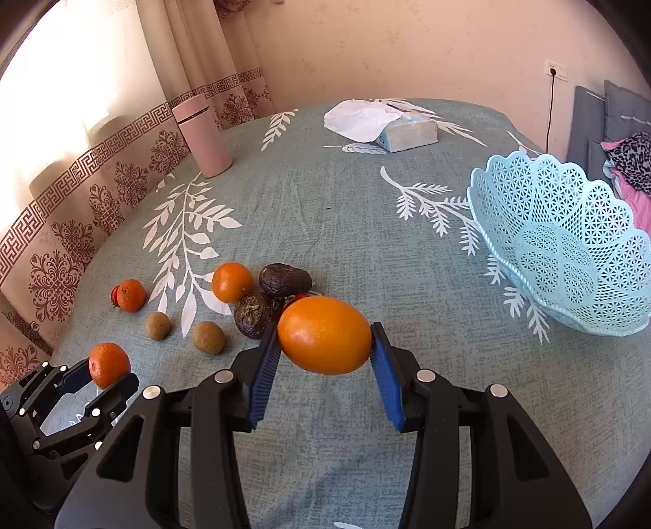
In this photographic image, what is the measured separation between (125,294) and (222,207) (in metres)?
0.178

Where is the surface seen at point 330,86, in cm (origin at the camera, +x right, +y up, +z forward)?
(3.5, 84.4, 95.0)

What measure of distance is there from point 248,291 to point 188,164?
466mm

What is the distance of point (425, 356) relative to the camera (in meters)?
0.149

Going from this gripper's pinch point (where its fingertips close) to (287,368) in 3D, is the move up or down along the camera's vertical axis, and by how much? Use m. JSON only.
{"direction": "down", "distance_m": 0.035}

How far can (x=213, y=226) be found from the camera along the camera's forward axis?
0.302 meters

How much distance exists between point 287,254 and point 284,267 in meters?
0.048

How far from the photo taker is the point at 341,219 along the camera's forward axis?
0.257 m

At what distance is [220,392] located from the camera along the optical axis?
6.5 centimetres

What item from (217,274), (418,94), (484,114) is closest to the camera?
(217,274)

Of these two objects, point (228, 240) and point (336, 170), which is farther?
point (336, 170)

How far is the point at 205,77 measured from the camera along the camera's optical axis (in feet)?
1.965

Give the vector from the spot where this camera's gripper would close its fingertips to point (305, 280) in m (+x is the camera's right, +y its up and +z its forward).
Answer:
(-0.014, 0.026, 0.059)

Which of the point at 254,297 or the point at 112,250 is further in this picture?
the point at 112,250

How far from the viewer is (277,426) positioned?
136 millimetres

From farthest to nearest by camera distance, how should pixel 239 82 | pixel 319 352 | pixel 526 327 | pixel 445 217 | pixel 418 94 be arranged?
pixel 418 94 > pixel 239 82 > pixel 445 217 > pixel 526 327 > pixel 319 352

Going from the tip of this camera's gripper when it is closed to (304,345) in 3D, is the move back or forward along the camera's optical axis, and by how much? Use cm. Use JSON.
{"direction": "back", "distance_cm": 3.1}

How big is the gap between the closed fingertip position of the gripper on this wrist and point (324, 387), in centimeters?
4.7

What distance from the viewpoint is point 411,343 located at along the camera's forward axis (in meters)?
0.158

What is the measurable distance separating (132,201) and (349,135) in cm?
52.7

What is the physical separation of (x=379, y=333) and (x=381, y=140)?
31.7cm

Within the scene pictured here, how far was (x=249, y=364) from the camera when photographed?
8.1cm

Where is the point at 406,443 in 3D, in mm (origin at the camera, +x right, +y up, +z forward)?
(49, -103, 113)

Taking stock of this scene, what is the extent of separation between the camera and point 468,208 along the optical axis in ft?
0.758

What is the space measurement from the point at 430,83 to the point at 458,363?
122.1 cm

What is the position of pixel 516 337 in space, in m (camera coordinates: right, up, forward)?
(0.140, -0.051, 0.135)

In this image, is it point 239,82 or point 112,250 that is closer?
point 112,250
